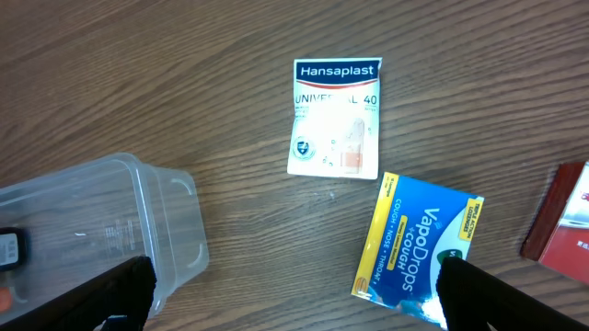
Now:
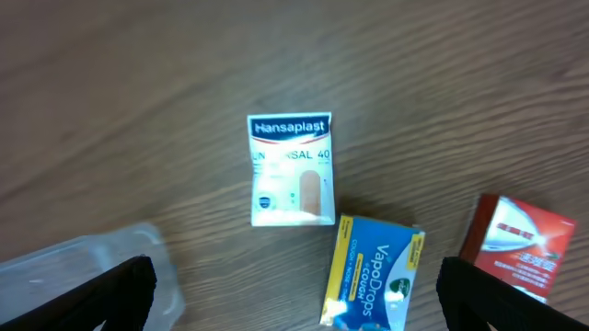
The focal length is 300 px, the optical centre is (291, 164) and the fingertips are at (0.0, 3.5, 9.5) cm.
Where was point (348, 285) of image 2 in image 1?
[387, 251]
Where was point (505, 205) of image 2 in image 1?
out of view
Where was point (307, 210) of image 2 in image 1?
[348, 159]
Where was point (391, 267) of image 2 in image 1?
[440, 234]
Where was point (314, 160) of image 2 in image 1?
[359, 105]
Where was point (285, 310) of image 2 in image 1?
[314, 279]
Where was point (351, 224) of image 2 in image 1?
[395, 182]
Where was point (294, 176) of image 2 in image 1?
[336, 121]
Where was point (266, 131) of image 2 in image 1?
[311, 75]
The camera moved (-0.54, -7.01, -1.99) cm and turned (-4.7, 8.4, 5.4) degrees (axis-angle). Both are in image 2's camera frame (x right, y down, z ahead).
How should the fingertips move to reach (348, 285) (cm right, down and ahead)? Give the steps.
Match in image 1: (387, 251)
Lens distortion: small
With the camera's turn undone = (387, 251) rotated by (4.7, -8.4, -5.4) degrees = (345, 215)
Shift in y = 215 - 285 = -70 px
Pixels from centre = 215 - 164 = 51 px
Depth = (focal length * move down - pixels from centre * move ahead) / shift = (300 * (-7.01) - 51 * (-1.99)) / (-70) = (-2103 - (-101.49)) / (-70) = -2001.51 / (-70) = 28.6 cm
Right of the camera ~ 5.4 cm
Down from the camera ~ 11.7 cm
Offset = (right, down, depth) - fingertips = (5.4, 11.7, 28.6) - (0.0, 3.5, 9.5) = (5.4, 8.2, 19.1) cm
Between the fingers? no
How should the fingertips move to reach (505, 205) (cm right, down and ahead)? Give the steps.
Match in image 1: out of view, so can't triangulate
Depth ~ 27.0 cm
Right of the camera ~ 19.5 cm
Down from the camera ~ 3.8 cm
Offset = (right, down, depth) - fingertips = (19.5, 3.8, 27.0) - (0.0, 3.5, 9.5) = (19.5, 0.3, 17.5) cm
Between the fingers? no
